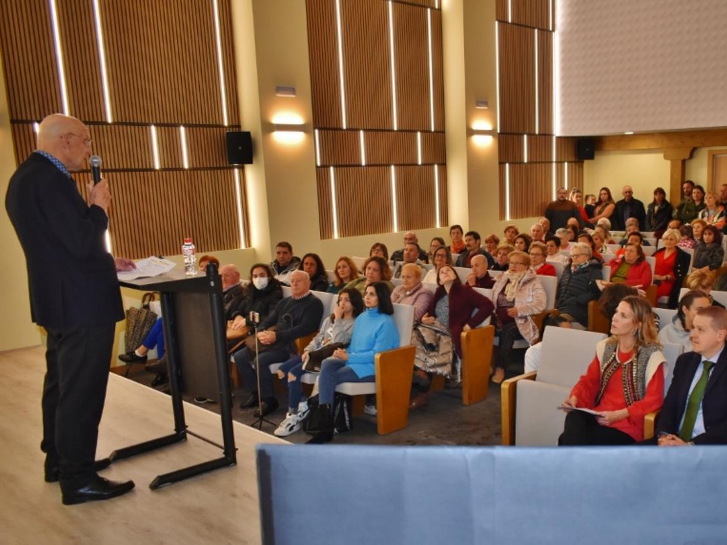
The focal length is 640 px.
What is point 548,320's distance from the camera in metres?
5.84

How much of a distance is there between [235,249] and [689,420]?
7086mm

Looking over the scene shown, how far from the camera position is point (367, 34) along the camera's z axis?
34.4ft

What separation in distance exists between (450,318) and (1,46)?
5.71 metres

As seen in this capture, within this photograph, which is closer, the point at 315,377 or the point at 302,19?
the point at 315,377

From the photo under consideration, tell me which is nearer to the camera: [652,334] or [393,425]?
[652,334]

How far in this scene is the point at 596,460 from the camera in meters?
0.94

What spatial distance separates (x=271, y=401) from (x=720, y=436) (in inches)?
133

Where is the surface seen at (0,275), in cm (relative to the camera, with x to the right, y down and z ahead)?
(-366, 3, 650)

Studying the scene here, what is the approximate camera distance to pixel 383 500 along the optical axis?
0.97 metres

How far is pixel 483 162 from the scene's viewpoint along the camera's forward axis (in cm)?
1185

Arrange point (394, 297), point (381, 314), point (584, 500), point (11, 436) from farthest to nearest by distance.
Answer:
1. point (394, 297)
2. point (381, 314)
3. point (11, 436)
4. point (584, 500)

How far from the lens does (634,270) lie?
659 centimetres

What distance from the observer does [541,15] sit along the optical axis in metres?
13.0

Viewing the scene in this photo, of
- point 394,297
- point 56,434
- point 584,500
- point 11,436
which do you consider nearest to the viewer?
point 584,500

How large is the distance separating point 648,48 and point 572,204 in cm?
304

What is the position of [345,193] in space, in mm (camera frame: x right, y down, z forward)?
(-298, -1269, 10337)

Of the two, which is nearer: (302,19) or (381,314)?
(381,314)

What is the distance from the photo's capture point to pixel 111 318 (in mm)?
2547

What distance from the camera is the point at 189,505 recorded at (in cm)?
258

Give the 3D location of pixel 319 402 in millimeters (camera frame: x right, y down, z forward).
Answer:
(-316, 939, 4638)

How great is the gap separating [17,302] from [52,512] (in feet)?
15.2

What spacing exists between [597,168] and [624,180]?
0.68 meters
